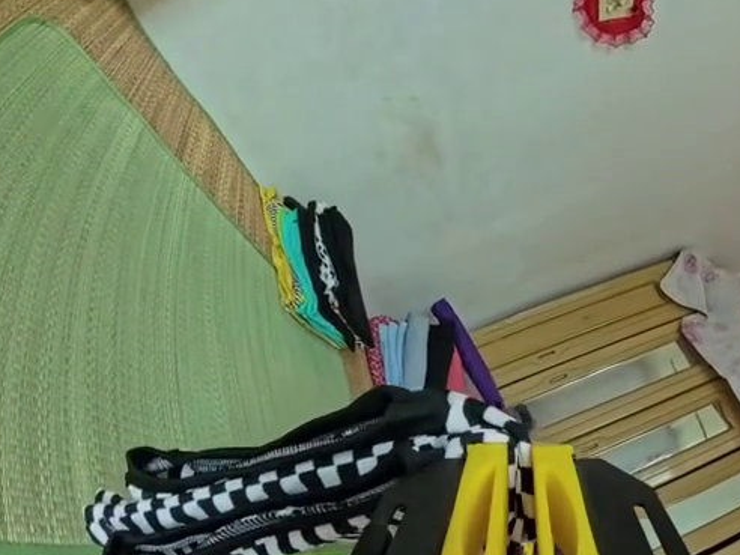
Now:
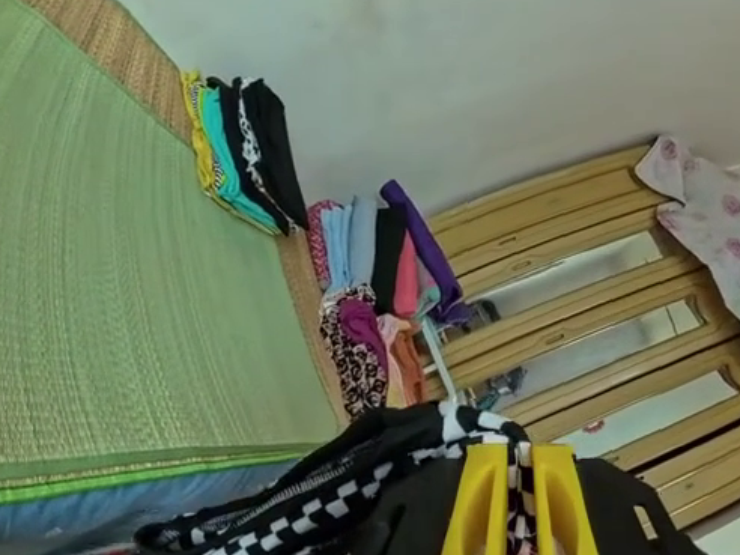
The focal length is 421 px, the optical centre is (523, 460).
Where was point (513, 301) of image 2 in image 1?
[551, 410]
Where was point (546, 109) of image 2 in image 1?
[580, 232]
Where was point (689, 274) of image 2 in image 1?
[714, 381]
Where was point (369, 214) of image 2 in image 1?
[421, 330]
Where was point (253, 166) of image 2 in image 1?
[330, 289]
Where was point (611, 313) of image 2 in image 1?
[643, 421]
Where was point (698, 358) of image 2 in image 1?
[726, 461]
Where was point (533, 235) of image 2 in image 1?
[569, 349]
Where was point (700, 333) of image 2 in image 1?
[726, 436]
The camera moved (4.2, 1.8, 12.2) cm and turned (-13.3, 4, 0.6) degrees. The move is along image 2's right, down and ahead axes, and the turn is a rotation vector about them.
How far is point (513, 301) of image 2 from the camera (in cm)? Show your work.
In image 1: (551, 410)
Lens distortion: small
Corrected for the turn = (551, 410) rotated by (13.3, -4, -0.6) degrees = (521, 306)
Disparity in x = 521 − 513 = 8 px, too small to triangulate
Estimated depth ≈ 204.8 cm
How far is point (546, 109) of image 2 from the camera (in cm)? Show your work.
In image 1: (580, 232)
Lens distortion: too large to triangulate
Estimated depth ≈ 151.3 cm
